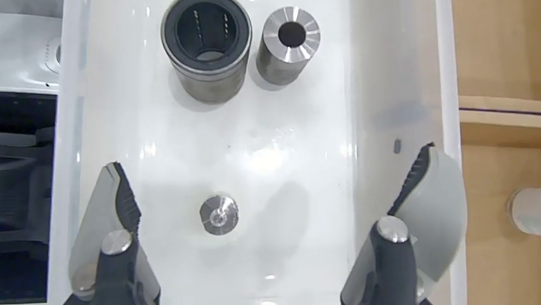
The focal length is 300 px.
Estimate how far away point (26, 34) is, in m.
0.445
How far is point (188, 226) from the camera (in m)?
0.229
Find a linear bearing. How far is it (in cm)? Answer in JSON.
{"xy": [205, 45], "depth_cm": 22.7}
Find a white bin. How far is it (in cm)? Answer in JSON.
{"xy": [443, 19], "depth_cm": 15.8}
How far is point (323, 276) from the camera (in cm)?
23.8
